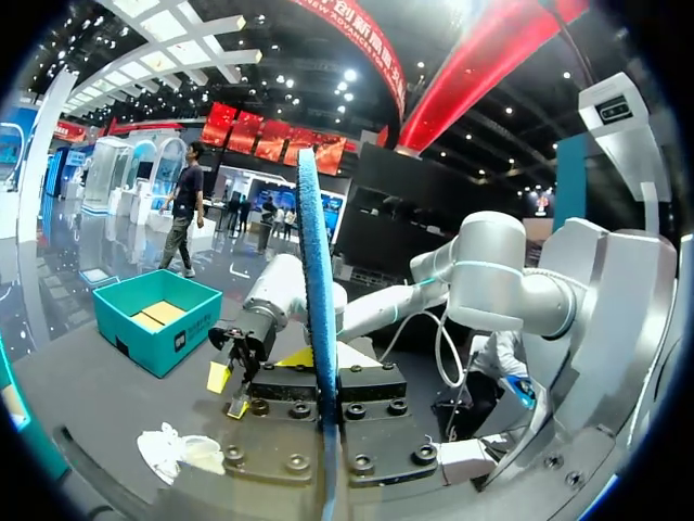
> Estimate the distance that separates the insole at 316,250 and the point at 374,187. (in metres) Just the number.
2.33
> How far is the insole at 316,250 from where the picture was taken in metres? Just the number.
0.08
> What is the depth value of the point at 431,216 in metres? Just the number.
2.50
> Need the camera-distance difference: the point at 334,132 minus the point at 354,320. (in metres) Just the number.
5.95
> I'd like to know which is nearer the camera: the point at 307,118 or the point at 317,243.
point at 317,243
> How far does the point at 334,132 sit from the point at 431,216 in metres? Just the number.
5.33
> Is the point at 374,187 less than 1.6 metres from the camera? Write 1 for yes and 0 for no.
0
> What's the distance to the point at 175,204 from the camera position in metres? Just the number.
2.56
